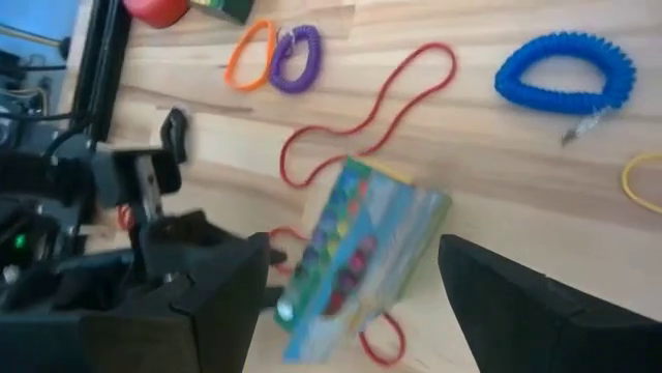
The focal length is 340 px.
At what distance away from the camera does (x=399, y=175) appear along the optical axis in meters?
0.21

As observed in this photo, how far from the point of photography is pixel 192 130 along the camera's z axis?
13.26 inches

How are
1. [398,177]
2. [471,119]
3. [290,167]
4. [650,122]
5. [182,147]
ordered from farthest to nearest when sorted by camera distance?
[182,147] > [290,167] > [398,177] > [471,119] > [650,122]

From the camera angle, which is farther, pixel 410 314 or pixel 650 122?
pixel 410 314

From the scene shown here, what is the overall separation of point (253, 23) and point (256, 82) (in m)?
0.06

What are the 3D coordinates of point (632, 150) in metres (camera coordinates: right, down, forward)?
(0.141, -0.017, 0.154)

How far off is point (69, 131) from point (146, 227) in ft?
1.11

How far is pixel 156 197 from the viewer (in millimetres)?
209

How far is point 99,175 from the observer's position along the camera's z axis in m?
0.19

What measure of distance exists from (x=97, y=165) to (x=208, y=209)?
0.13m

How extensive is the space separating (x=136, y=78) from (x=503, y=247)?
43.5 cm

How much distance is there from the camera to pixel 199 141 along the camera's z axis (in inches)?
12.96

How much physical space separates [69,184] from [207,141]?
0.22m

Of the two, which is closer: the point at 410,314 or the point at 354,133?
the point at 410,314

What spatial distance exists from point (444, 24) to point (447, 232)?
0.13m

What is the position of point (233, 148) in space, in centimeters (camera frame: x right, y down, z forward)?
(-8.6, -3.6, 30.1)

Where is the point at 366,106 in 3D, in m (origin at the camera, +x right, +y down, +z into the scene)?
(0.026, -0.057, 0.232)

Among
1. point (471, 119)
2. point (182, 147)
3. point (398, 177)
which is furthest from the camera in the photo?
point (182, 147)

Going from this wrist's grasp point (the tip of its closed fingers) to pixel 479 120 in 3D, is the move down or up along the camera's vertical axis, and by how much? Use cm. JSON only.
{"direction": "up", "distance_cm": 5.7}

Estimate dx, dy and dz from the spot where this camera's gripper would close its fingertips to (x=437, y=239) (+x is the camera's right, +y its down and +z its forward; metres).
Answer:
(0.054, 0.012, 0.089)

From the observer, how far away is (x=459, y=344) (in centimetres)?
18.6

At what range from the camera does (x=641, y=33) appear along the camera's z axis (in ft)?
0.51

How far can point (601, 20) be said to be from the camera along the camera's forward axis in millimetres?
165

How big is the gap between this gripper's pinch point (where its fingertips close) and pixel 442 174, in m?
0.11

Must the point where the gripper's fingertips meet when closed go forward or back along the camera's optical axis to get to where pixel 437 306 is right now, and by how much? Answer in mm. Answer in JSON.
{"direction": "forward", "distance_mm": 85}

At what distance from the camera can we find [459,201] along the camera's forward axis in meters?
0.19

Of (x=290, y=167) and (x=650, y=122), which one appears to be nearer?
(x=650, y=122)
